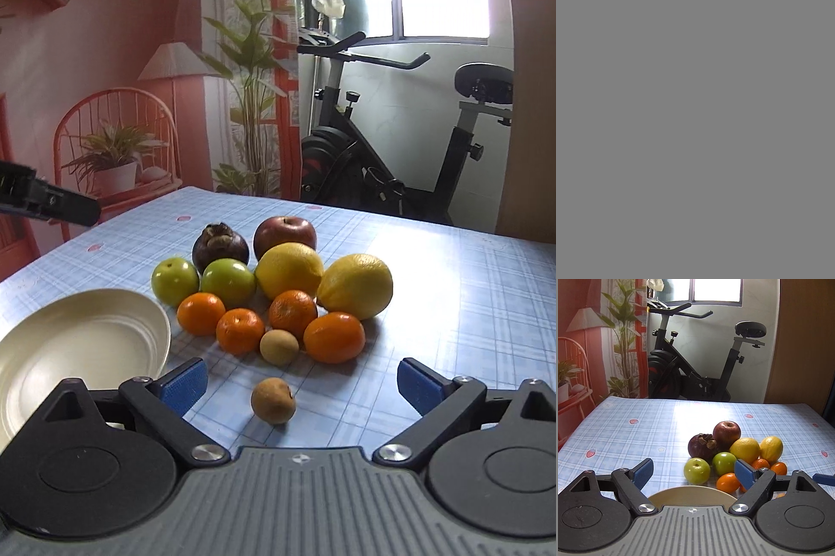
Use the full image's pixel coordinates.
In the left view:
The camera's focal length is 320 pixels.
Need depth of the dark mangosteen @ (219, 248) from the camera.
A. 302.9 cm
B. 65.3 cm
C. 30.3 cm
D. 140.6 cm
C
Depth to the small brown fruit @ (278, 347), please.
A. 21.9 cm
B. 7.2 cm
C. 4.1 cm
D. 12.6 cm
A
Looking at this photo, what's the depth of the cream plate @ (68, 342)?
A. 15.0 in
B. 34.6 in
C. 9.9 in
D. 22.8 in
C
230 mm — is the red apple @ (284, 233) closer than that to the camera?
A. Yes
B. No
B
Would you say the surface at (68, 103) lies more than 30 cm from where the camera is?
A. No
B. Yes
B
